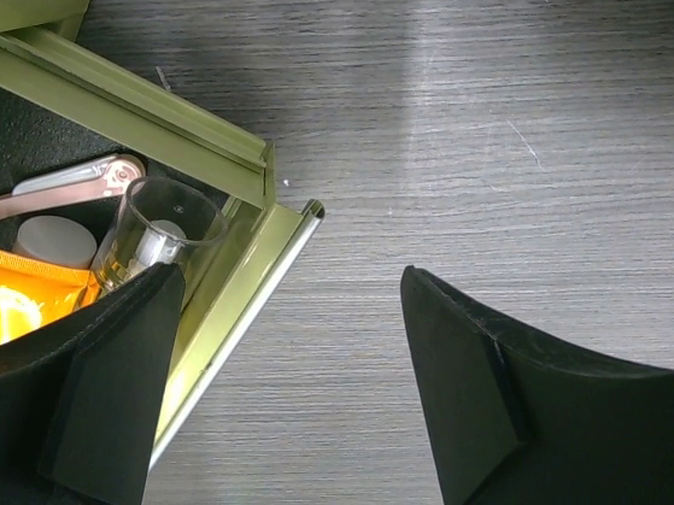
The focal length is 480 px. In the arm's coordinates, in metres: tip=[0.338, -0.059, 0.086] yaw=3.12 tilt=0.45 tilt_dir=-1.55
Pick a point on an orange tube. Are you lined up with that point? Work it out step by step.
Orange tube: pixel (12, 294)
Where the gripper would land: (291, 266)
Error right in the image ~ -0.105 m
Error up in the image ~ -0.021 m
Image right, in the arm's axes = (cos(yaw), sin(yaw)) = (cos(3.12), sin(3.12)) = (-1.000, 0.022)
Image up, in the arm's axes = (-sin(yaw), cos(yaw)) = (-0.022, -1.000)
Move = error right * image right + error up * image up = -0.105 * (-1.000, 0.022) + (-0.021) * (-0.022, -1.000) = (0.105, 0.019) m
Target = tip + move = (0.338, -0.059) + (0.105, 0.019) = (0.443, -0.040) m
Distance to move = sqrt(0.105**2 + 0.019**2) = 0.107 m
Lined up (within 0.02 m)? 0.107 >= 0.02, so no
